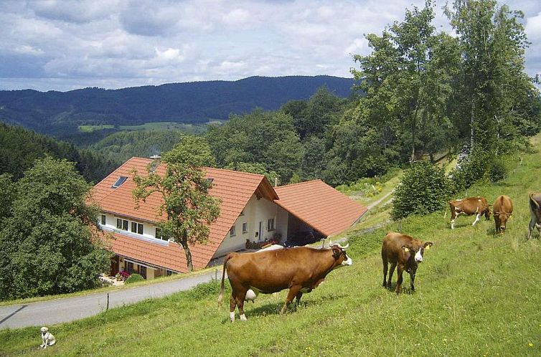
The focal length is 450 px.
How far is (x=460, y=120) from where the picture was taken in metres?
37.7

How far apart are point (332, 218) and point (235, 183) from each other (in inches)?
387

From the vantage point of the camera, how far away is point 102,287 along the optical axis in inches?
1163

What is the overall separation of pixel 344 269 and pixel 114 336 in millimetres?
9696

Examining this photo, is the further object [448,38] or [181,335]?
[448,38]

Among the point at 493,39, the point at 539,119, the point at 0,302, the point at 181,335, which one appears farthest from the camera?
the point at 539,119

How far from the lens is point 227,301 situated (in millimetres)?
17078

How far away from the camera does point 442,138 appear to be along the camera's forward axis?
64188 millimetres

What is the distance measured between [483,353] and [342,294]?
635cm

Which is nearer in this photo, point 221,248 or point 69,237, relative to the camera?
point 69,237

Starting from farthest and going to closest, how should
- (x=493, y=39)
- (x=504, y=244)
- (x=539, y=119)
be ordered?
(x=539, y=119), (x=493, y=39), (x=504, y=244)

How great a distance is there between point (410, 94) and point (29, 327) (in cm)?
3106

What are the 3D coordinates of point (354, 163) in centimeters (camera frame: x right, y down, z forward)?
(1421, -248, 7606)

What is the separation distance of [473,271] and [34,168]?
25.3 metres

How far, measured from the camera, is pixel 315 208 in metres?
42.2

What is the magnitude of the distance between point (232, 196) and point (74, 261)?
44.7ft

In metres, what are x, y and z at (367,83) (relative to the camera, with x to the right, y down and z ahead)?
(8.25, -8.07, 38.28)

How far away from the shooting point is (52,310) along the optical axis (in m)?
21.5

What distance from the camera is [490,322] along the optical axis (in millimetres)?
8250

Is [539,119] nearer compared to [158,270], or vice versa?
[158,270]

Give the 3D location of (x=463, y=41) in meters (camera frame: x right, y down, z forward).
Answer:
(15.00, -10.70, 35.12)

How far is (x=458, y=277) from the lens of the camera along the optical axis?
1203 centimetres

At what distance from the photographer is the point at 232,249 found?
121 feet
